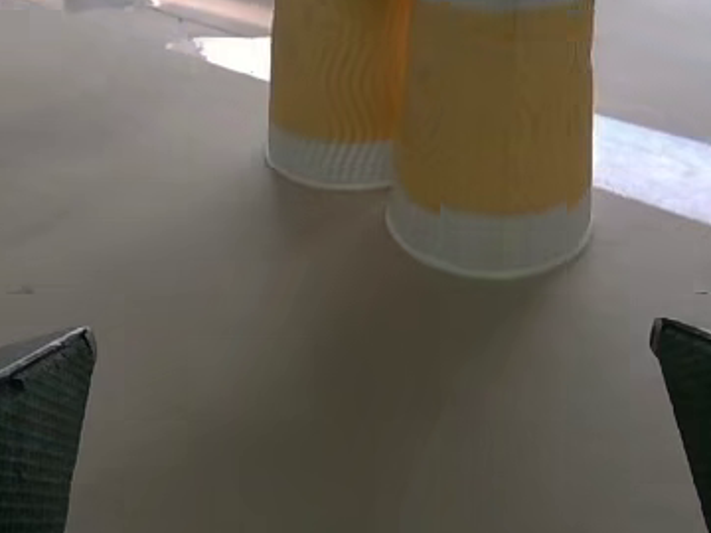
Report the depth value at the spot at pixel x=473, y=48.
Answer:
Somewhere near 225 millimeters.
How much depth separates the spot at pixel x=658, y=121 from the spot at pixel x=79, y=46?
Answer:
Looks like 97 millimeters.
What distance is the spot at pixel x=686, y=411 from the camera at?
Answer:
About 100 millimeters from the camera.
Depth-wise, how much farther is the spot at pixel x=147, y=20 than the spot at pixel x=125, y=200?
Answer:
Estimated 184 millimeters.
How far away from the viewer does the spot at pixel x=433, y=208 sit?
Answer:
It's about 250 millimeters away.
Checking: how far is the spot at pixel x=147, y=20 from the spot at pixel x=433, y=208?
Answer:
Around 306 millimeters, point to point.
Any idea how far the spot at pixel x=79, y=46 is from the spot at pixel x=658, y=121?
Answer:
approx 310 millimeters
